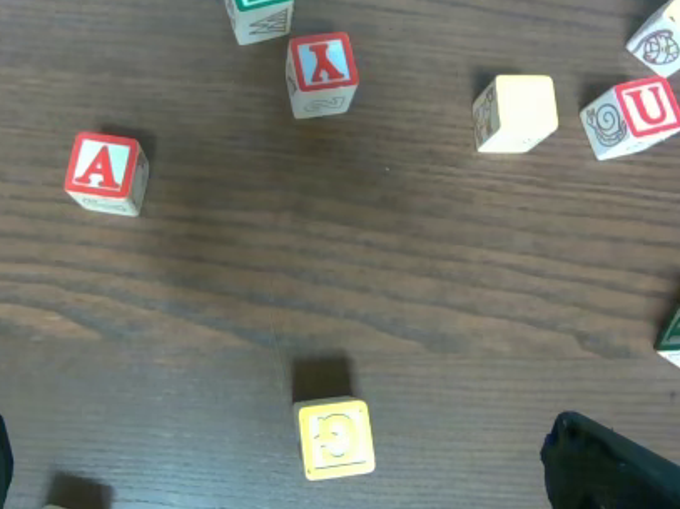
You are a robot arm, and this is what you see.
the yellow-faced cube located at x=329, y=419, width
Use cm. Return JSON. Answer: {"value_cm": 3.0}
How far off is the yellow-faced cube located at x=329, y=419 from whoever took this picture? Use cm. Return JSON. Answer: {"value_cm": 23.2}
